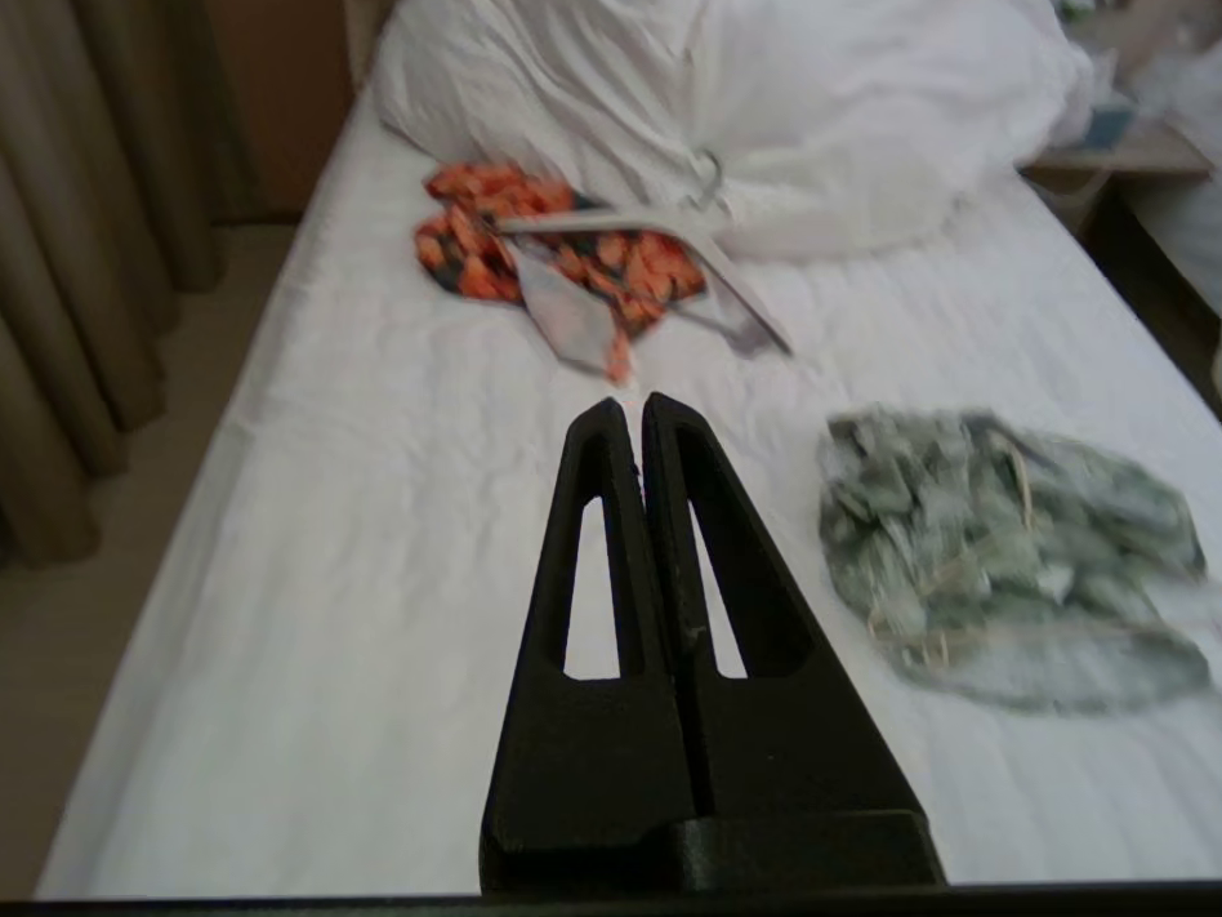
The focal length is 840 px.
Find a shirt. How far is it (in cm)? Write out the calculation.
Location: (1003, 562)
Edges: (820, 514), (1213, 617)
Size in pixels = sqrt((1213 - 820)**2 + (617 - 514)**2) = 406 px
Physical size ~ 36.7 cm
Distance = focal length * physical size / size in pixels = 840 * 36.7 / 406 = 75.9 cm
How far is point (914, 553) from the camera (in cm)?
75.1
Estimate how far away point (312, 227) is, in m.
1.192
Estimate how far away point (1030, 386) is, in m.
1.004
